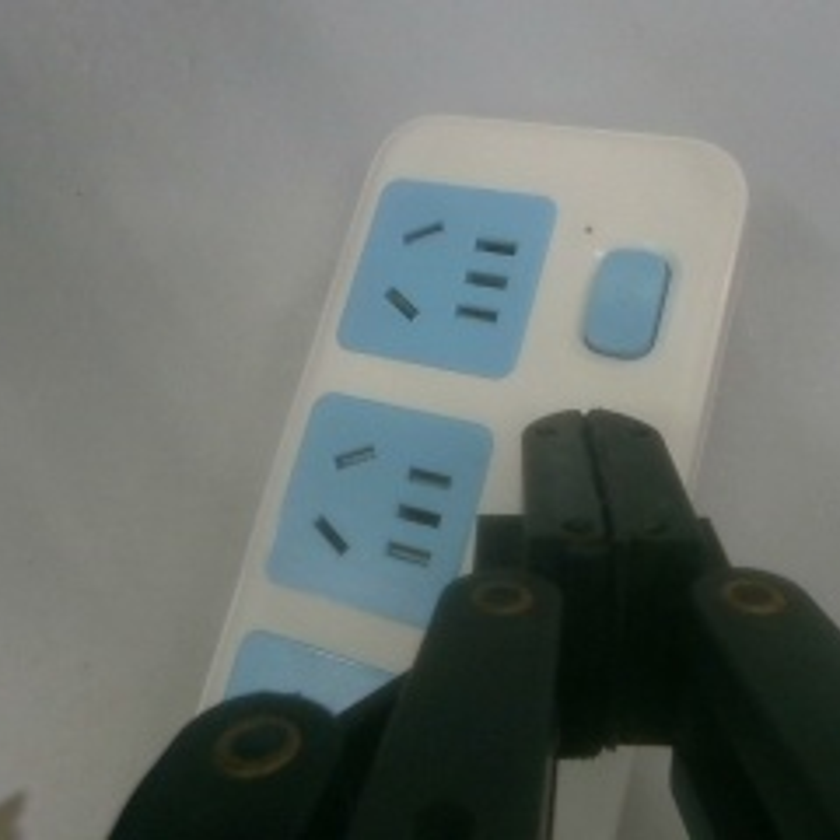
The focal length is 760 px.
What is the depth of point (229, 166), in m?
0.176
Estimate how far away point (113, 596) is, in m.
0.160
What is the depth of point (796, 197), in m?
0.166
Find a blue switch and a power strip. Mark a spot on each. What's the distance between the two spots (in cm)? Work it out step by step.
Blue switch: at (628, 288), depth ≈ 12.6 cm
Power strip: at (530, 295), depth ≈ 13.1 cm
Offset in the image plane ≈ 1.6 cm
Depth offset = 13.1 − 12.6 = 0.5 cm
Distance = √(offset in the image plane² + depth offset²) = √(1.6² + 0.5²) = 1.7 cm
